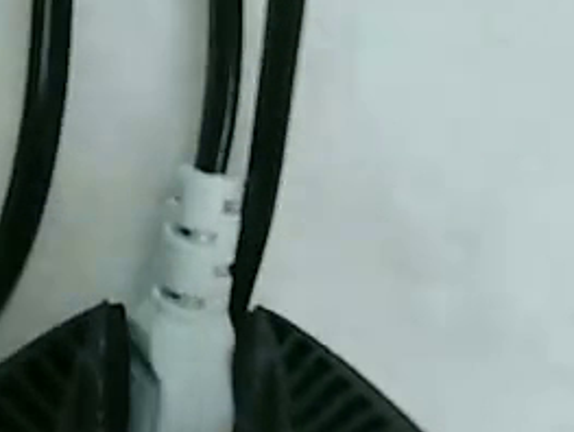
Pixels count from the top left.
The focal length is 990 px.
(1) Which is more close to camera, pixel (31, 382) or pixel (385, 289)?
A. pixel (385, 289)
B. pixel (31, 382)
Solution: B
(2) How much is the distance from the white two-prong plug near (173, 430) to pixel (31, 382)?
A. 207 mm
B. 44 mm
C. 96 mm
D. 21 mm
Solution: D
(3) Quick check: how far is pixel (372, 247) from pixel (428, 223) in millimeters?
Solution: 8 mm
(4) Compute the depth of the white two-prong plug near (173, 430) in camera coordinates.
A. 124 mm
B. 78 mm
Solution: A
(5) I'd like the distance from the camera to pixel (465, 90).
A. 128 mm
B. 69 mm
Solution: A
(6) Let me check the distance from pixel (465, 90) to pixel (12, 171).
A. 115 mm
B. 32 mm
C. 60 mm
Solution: C
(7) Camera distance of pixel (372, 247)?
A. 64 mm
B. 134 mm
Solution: B
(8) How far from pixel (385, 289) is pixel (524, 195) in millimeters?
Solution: 22 mm
